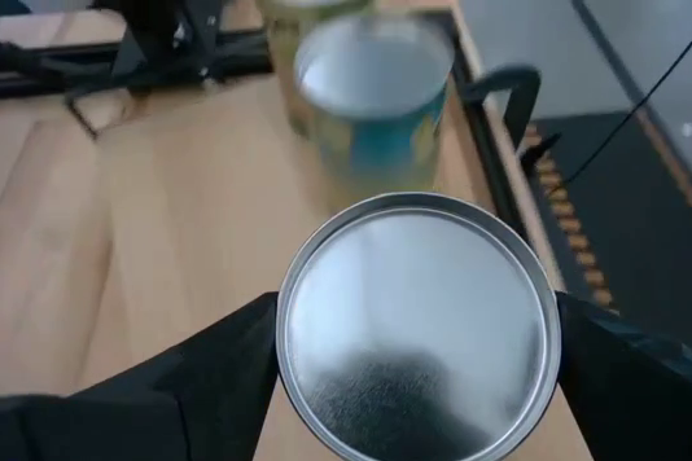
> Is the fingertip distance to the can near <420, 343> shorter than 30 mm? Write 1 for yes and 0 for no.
1
